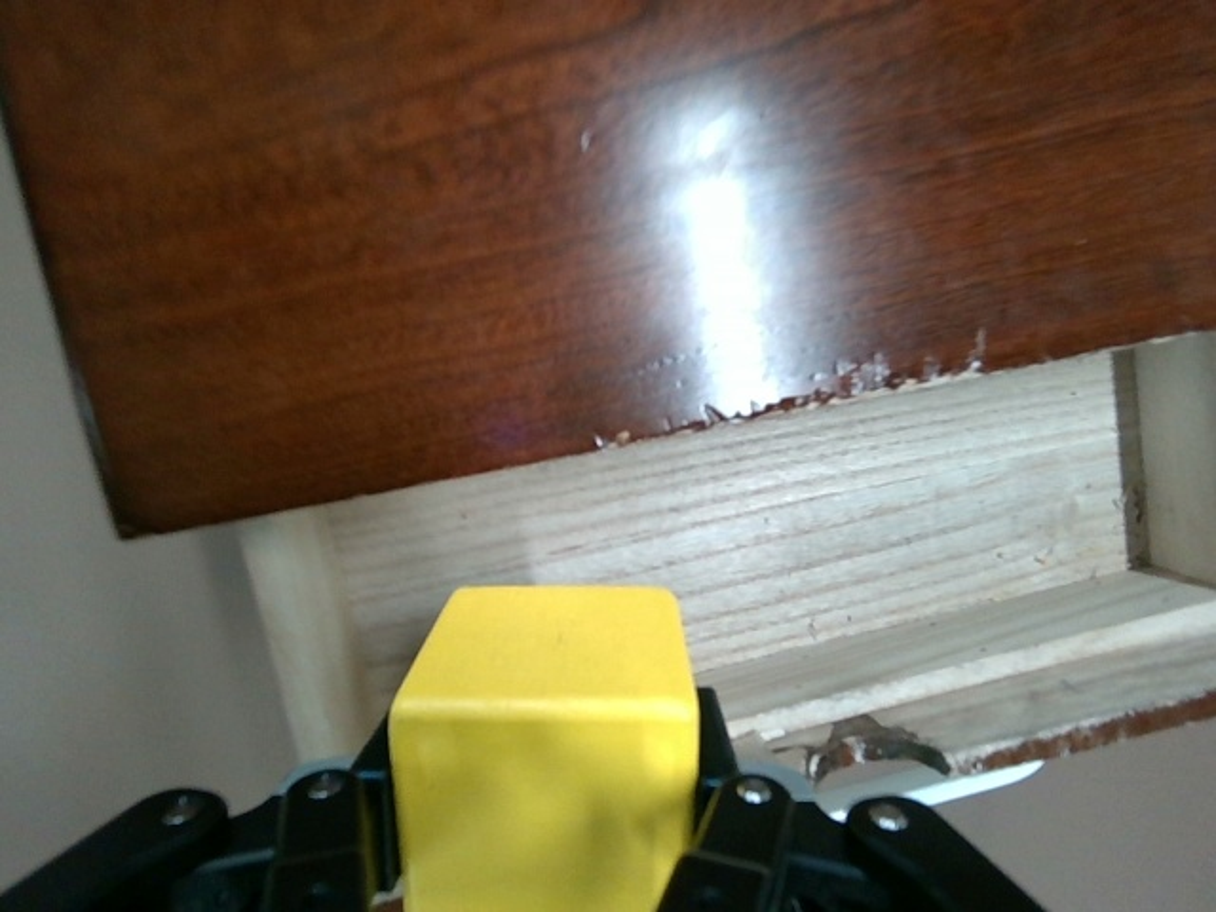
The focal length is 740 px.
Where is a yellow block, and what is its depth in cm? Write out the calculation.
Pixel: (542, 726)
Edges: (392, 749), (696, 749)
Span in pixels = 696 − 392 = 304 px
True span ≈ 4.9 cm
Depth = focal length × true span / span in pixels = 740 × 4.9 / 304 = 11.9 cm
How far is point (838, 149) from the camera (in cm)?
17.0
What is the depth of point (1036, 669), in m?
0.241
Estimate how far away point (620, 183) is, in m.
0.165
